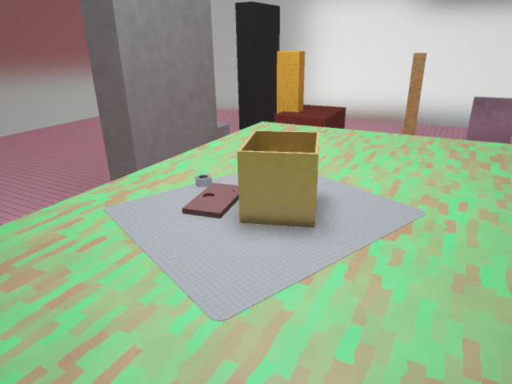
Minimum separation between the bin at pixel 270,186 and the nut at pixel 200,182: 0.101 m
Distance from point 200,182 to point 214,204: 0.126 m
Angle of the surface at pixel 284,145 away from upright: 0 deg
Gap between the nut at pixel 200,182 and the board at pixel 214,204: 0.015 m
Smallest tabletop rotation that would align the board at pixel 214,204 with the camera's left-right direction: 72 deg
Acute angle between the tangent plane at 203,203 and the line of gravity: 90 deg
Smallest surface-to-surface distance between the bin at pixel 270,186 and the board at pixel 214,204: 0.016 m
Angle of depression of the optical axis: 22 deg
